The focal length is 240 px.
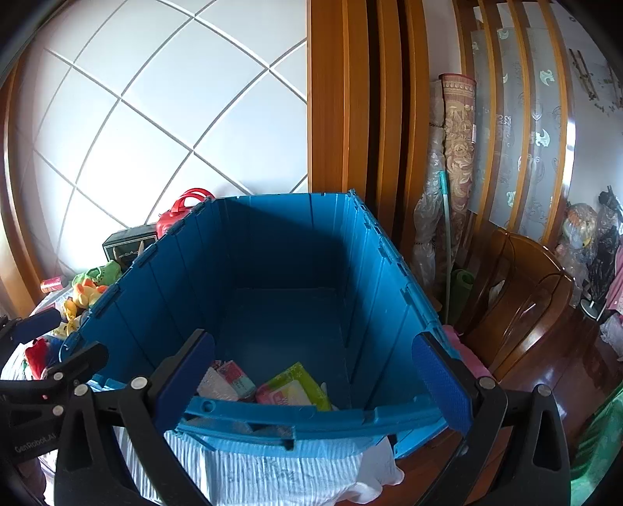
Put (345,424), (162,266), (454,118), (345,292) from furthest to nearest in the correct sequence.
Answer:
(454,118) → (345,292) → (162,266) → (345,424)

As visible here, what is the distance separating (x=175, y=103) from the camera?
2.021 ft

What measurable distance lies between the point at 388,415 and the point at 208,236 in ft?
1.774

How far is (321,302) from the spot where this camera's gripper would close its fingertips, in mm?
555

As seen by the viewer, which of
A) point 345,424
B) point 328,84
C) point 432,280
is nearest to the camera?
point 345,424

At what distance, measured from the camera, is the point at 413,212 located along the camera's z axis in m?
0.956

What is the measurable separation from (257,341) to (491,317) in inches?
35.17

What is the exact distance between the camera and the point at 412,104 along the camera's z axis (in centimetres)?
71.9

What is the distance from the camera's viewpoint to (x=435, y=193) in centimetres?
92.7

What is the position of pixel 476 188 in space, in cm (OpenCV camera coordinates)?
(87.0, -39.7, 100.3)

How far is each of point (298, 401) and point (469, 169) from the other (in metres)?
1.136

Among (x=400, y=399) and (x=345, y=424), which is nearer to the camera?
(x=345, y=424)

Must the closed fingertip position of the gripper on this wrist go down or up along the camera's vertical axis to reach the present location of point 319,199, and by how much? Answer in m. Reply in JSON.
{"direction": "up", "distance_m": 0.204}

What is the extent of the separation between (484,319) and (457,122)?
86.8 centimetres

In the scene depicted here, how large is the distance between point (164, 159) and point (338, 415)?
37.12 inches

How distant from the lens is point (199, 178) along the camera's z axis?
2.596 feet

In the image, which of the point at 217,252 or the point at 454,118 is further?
the point at 454,118

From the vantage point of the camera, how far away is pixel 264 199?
60.8 centimetres

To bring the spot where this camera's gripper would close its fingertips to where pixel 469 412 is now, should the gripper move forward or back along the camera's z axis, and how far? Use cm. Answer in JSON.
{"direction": "back", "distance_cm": 7.4}

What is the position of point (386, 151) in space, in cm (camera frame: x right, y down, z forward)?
(27.9, -41.3, 79.0)

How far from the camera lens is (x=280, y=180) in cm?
88.9

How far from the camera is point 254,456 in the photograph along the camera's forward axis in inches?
12.09

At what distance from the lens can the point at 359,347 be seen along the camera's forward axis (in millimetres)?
409

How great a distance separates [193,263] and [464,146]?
1133mm

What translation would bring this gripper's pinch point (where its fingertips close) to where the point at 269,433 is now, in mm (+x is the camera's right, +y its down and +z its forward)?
(-33, 92, 16)

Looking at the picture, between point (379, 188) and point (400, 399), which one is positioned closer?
point (400, 399)

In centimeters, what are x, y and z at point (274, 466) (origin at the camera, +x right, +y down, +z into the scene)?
(-6.3, 34.7, 29.4)
